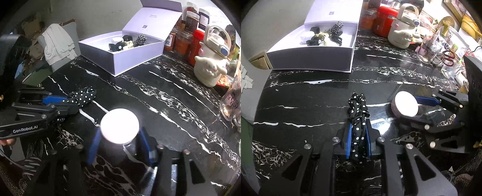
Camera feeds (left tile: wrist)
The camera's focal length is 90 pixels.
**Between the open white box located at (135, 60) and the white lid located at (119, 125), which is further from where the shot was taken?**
the open white box

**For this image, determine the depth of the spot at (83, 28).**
73.5 cm

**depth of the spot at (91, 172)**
9.9 cm

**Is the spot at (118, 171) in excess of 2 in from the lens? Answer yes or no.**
yes

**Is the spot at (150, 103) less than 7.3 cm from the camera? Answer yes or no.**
no

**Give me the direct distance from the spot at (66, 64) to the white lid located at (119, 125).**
30.7 cm

